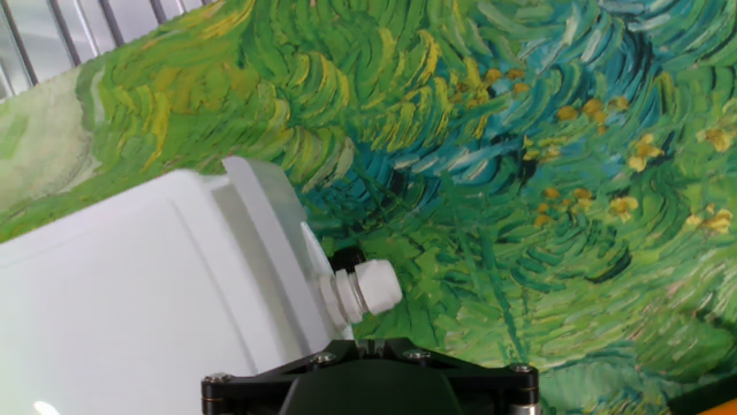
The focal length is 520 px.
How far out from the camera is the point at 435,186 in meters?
0.423

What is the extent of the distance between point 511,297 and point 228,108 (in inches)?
10.92

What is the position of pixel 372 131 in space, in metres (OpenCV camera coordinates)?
(0.000, -0.067, 0.419)

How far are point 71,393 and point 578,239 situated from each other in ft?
1.188

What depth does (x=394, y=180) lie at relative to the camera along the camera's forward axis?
42.3 cm

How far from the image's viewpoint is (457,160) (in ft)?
1.383

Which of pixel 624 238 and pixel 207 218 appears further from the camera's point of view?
pixel 624 238

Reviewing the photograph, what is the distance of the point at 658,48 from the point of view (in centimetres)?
41.2

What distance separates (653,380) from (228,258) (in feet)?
1.231

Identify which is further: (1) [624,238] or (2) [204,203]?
(1) [624,238]

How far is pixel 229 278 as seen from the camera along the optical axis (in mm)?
235

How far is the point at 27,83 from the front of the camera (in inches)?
16.54

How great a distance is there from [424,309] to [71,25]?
0.365m

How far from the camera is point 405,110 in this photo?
0.418 metres

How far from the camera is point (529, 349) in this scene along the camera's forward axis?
43.2cm

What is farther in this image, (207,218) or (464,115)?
(464,115)

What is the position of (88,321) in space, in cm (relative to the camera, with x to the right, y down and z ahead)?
(-13.1, 4.9, 24.0)

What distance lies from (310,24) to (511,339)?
30.3cm

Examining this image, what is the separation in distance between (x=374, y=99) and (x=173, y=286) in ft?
0.783

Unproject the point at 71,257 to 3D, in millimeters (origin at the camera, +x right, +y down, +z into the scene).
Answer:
(-137, 20, 238)

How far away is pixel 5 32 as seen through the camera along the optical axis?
1.367ft
